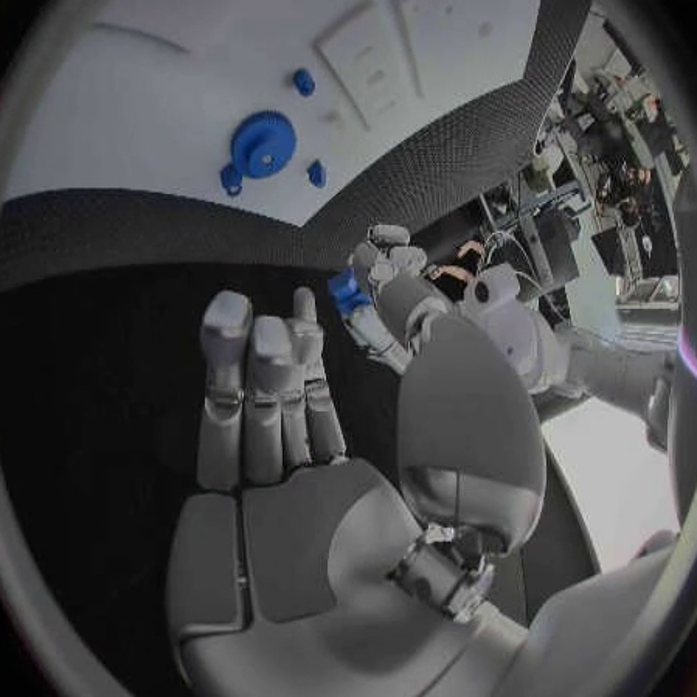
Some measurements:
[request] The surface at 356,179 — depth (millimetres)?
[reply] 269 millimetres
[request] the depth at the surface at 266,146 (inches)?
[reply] 5.3 inches
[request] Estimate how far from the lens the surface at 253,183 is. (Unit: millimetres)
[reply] 190 millimetres
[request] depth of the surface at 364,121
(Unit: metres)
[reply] 0.172 metres
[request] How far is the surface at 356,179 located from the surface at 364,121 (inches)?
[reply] 3.8 inches
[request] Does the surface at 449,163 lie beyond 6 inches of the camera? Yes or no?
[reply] Yes
